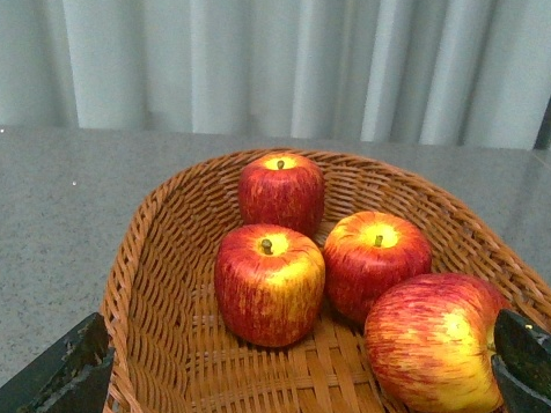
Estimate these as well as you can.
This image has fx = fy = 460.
To reach the basket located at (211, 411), the hand has to go left.
Aligning the TCP with the red apple located at (430, 344) requires a shift to the right.
The fingertips would come level with the red-yellow apple located at (270, 268) after a forward move of 13.6cm.
Viewed through the wrist-mounted camera, the basket is displaced vertically from the gripper's boresight by 14.3cm down.
The red apple located at (430, 344) has a depth from the camera of 21.4cm.
